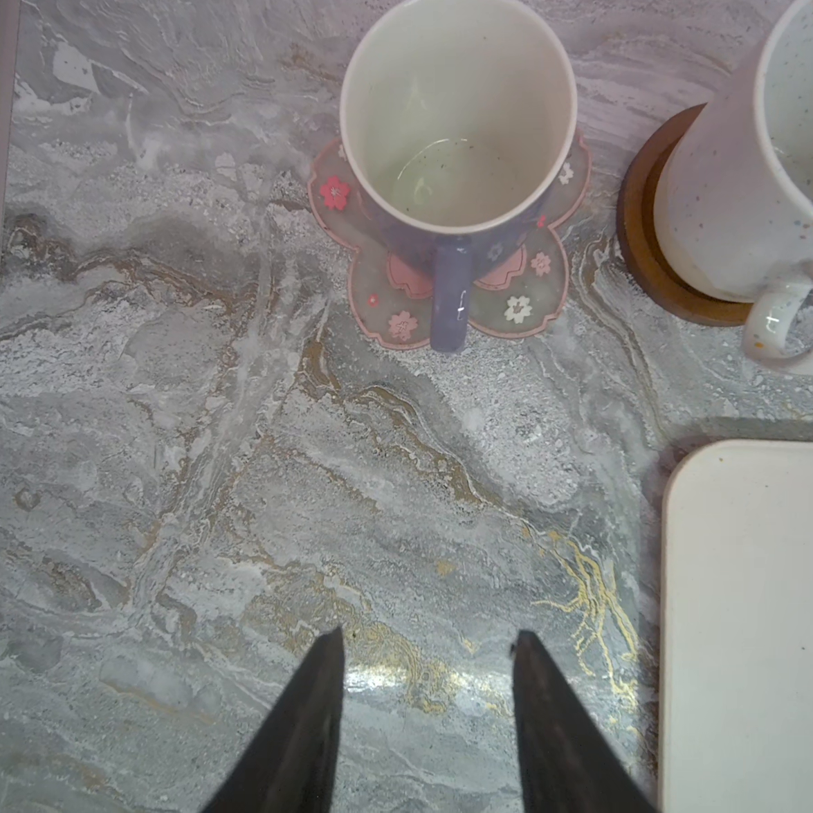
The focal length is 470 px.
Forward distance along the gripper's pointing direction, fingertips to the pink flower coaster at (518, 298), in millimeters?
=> 185 millimeters
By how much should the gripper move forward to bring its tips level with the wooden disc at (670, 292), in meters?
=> 0.173 meters
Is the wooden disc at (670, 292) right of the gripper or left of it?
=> right
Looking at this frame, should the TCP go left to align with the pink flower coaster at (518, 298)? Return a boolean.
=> false
